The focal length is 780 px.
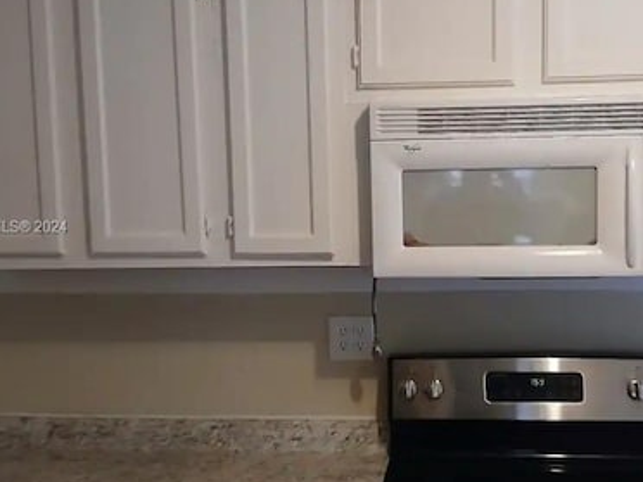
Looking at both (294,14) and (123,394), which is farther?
(123,394)

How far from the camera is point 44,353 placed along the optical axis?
222 centimetres

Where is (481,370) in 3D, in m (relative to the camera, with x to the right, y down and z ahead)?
(0.39, 0.32, 1.90)

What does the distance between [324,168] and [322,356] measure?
57cm

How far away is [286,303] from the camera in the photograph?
209 cm

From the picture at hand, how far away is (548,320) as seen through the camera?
1.95 metres

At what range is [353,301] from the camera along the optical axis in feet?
6.71

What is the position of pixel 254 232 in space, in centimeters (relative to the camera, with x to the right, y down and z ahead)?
(-15, -2, 179)

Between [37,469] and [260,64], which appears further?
[37,469]

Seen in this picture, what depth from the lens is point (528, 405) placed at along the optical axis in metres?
1.89

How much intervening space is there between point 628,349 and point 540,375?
25 centimetres

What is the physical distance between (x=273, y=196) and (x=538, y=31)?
68 cm

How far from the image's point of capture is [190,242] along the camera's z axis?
71.5 inches

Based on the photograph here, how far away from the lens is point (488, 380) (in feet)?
6.24

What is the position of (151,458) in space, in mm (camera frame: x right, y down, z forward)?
(-438, 565, 2099)

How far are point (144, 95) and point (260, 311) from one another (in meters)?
0.64

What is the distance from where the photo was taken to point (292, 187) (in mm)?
1763

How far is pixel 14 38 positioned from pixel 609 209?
1374 mm

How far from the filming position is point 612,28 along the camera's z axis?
63.0 inches

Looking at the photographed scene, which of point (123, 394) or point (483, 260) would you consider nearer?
point (483, 260)

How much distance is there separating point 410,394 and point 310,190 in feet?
1.91
